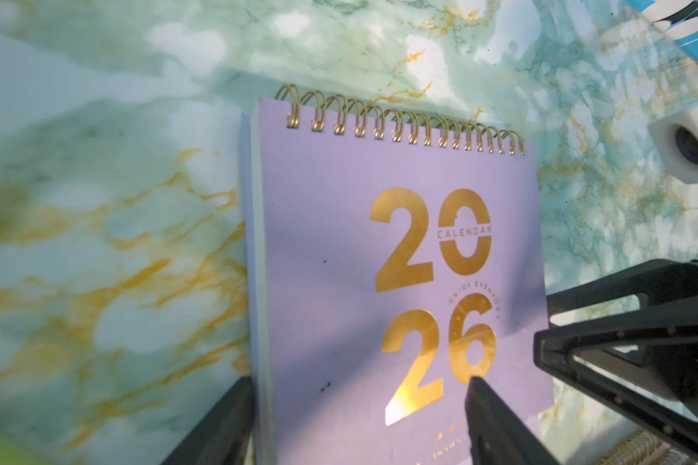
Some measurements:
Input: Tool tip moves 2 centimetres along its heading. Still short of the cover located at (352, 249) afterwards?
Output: yes
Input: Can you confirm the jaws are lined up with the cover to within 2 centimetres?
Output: no
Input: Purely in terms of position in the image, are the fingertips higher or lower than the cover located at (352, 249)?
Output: lower
